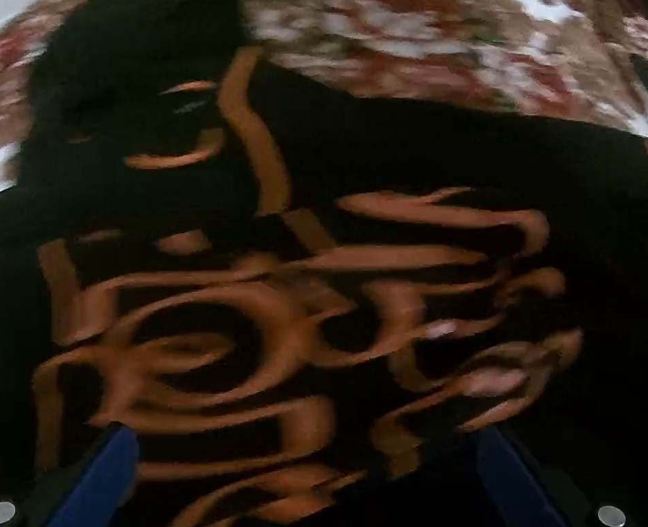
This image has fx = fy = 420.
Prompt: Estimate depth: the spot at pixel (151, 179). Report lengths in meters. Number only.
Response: 0.273

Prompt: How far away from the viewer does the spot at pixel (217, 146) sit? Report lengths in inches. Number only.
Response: 11.5

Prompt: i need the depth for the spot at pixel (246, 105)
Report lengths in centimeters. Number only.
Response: 29.6

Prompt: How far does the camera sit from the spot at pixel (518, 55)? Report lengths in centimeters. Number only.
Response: 43.2

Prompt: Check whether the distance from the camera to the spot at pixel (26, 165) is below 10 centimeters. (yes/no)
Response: no

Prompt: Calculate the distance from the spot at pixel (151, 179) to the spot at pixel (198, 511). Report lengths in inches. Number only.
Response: 8.5

